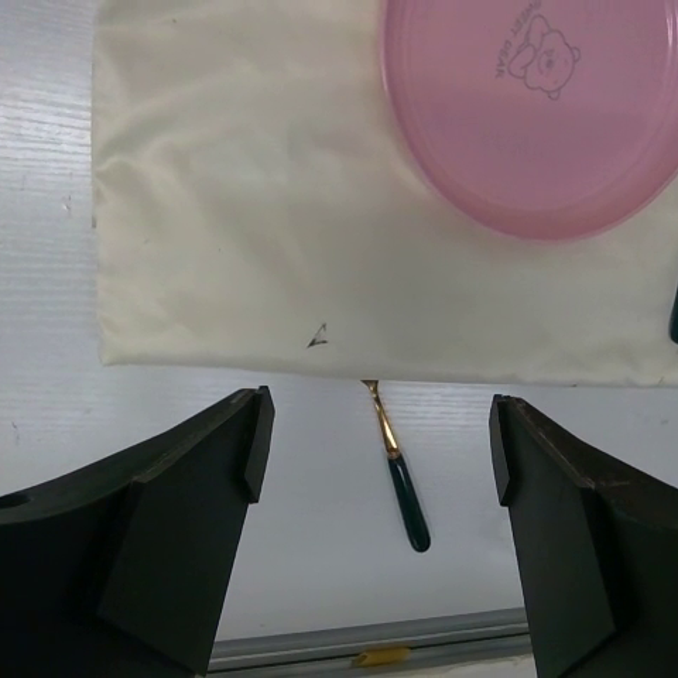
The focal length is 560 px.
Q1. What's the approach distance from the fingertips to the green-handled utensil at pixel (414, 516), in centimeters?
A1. 6.8 centimeters

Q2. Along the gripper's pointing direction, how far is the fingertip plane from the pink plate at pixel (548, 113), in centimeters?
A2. 21.9 centimeters

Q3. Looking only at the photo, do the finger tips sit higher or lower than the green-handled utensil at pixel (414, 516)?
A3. higher

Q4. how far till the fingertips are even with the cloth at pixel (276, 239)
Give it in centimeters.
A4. 15.0 centimeters

